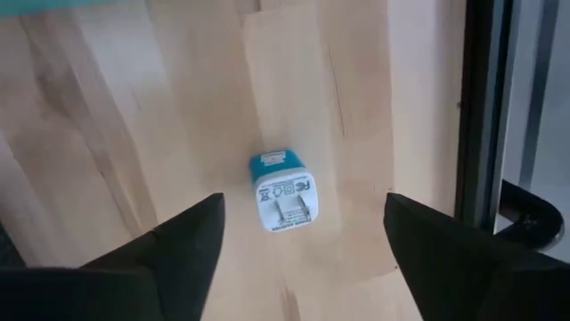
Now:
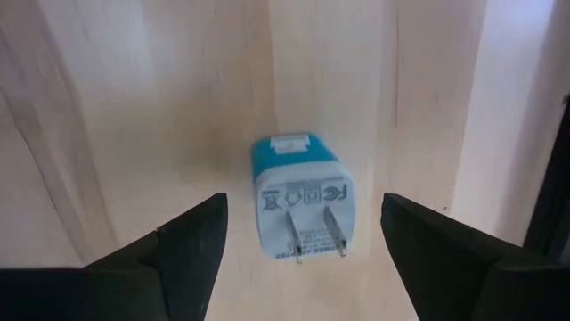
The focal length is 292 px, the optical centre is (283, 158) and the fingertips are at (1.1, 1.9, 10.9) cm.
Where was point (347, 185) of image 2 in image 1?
[309, 181]
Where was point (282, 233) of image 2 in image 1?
[274, 214]
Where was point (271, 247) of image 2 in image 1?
[268, 224]
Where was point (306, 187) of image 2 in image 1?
[284, 184]
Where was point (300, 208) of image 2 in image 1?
[283, 197]
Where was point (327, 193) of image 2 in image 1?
[297, 187]
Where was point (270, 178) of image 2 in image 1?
[262, 182]
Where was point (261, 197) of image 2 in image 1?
[258, 193]
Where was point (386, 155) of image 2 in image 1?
[341, 155]
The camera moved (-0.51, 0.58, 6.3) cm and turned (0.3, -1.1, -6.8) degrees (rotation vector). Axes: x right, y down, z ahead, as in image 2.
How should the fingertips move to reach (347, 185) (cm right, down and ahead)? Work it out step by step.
Match in image 1: (309, 181)
Lens distortion: small
With the camera's turn undone = (309, 181) rotated by (-0.3, 1.1, 6.8) degrees = (312, 186)
Disparity in x = 312 − 347 = -35 px
Pixels from centre = 312 − 283 = 29 px
Depth = (focal length × move right − pixels from centre × move ahead) / disparity = (292 × (-0.51) − 29 × 6.3) / (-35) = (-148.92 − 182.7) / (-35) = -331.62 / (-35) = 9.5 cm
Right of the camera = (x − centre x) × depth / focal length = (347 − 283) × 9.5 / 292 = 2.1 cm
Down from the camera = (y − centre y) × depth / focal length = (185 − 158) × 9.5 / 292 = 0.9 cm
Offset = (right, down, depth) − fingertips = (2.1, 0.9, 9.5) − (1.1, 1.9, 10.9) = (1.0, -1.0, -1.4) cm
Would the fingertips close on that exact spot? maybe
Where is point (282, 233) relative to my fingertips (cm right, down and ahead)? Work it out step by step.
Match in image 1: (274, 214)
Lens distortion: small
With the camera's turn undone = (274, 214) rotated by (-0.3, 1.1, 6.8) degrees = (273, 214)
Disparity in y = 214 − 233 = -19 px
Pixels from centre = 214 − 158 = 56 px
Depth = (focal length × move down − pixels from centre × move ahead) / disparity = (292 × 0.58 − 56 × 6.3) / (-19) = (169.36 − 352.8) / (-19) = -183.44 / (-19) = 9.7 cm
Right of the camera = (x − centre x) × depth / focal length = (282 − 283) × 9.7 / 292 = 0.0 cm
Down from the camera = (y − centre y) × depth / focal length = (233 − 158) × 9.7 / 292 = 2.5 cm
Offset = (right, down, depth) − fingertips = (0.0, 2.5, 9.7) − (1.1, 1.9, 10.9) = (-1.1, 0.6, -1.2) cm
Would the fingertips close on that exact spot? yes
